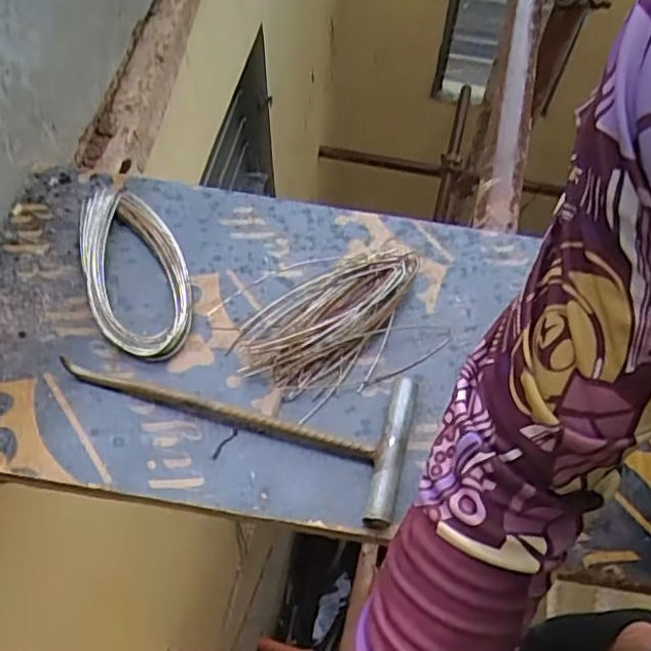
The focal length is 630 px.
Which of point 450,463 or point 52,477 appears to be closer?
point 450,463

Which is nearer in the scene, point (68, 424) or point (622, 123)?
point (622, 123)

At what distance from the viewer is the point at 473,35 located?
259.4 centimetres

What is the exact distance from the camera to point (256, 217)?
2.002 feet

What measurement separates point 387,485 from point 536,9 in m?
0.709

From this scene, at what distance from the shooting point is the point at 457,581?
31.9 centimetres

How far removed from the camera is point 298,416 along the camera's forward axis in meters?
0.510

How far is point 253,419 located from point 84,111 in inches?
18.10

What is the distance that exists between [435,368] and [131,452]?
0.256 m

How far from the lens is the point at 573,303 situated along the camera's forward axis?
0.273 meters

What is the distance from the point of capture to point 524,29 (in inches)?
32.90

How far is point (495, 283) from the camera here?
0.580 metres

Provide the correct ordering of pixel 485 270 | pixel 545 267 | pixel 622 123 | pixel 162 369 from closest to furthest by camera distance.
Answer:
pixel 622 123, pixel 545 267, pixel 162 369, pixel 485 270

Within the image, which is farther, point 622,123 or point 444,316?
point 444,316

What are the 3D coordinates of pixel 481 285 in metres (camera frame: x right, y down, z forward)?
(0.143, -0.036, 0.578)

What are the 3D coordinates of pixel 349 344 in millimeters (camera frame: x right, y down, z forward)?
(20, 16, 528)

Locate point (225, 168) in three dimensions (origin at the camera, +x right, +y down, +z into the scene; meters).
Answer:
(-0.264, -0.412, 1.668)

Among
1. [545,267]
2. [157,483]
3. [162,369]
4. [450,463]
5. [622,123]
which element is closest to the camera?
[622,123]

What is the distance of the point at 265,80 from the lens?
1652mm

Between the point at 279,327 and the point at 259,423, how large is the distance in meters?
0.083

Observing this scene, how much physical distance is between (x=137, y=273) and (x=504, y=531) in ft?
1.304

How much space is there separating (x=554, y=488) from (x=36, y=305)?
17.86 inches

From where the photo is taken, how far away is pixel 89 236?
1.856 feet
